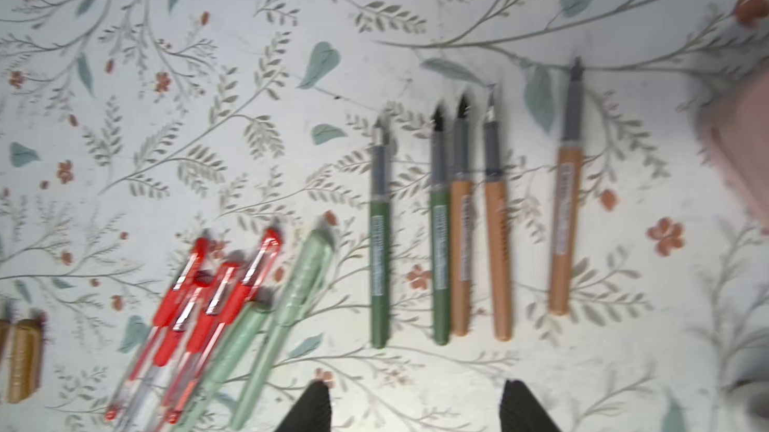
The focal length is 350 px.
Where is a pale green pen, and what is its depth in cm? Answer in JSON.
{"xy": [306, 281], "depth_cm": 21.0}
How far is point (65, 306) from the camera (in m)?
0.268
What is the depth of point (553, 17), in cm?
18.3
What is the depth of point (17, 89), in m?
0.270
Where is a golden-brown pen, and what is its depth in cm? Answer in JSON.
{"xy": [569, 153], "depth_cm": 17.4}
